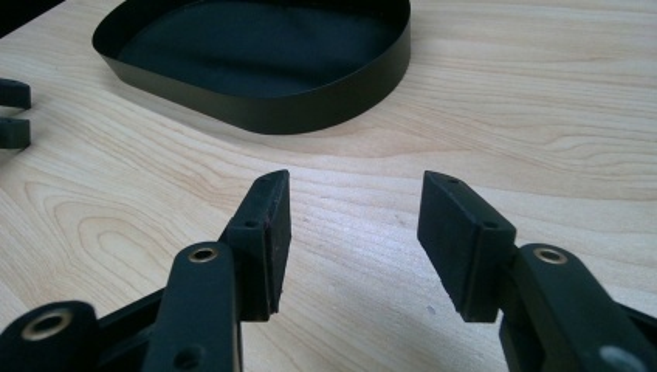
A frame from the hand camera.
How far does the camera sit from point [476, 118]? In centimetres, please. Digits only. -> 18.8
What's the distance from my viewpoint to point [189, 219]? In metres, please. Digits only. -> 0.186
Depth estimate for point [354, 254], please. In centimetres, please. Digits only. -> 15.4
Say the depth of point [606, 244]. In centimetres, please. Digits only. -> 13.5
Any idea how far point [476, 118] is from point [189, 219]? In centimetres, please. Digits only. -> 16.9
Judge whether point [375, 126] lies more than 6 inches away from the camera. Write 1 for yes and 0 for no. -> 1
